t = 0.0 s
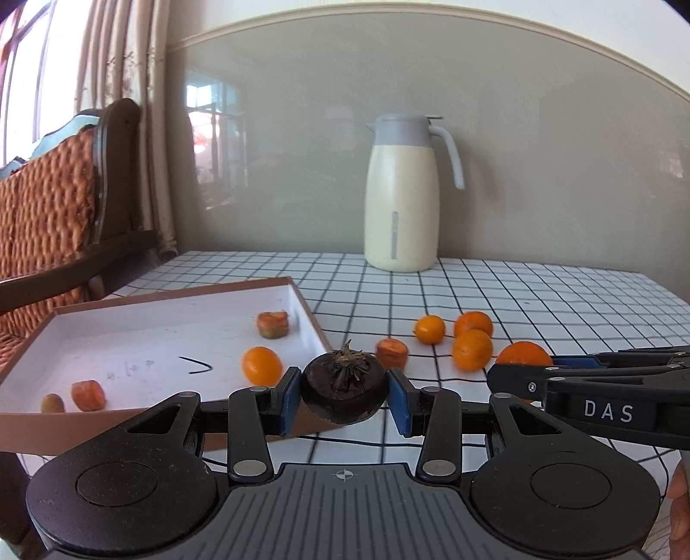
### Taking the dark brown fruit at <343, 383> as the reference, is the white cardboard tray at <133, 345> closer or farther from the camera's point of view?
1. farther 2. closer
1

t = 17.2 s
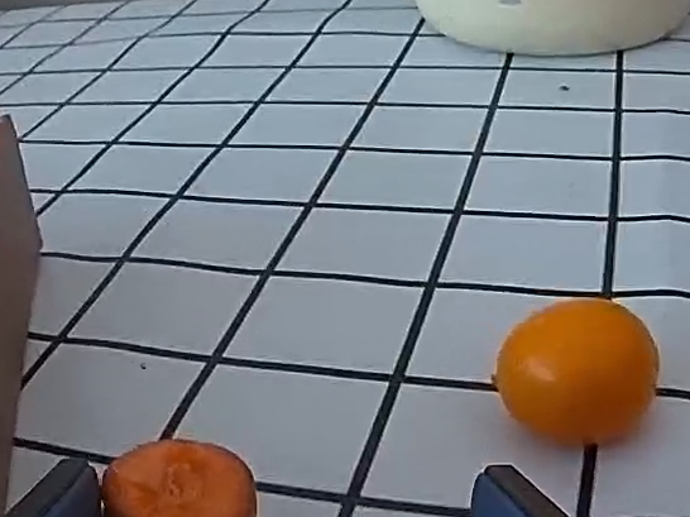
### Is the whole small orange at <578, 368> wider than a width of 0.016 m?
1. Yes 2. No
1

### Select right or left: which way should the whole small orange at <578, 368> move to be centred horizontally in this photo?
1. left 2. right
1

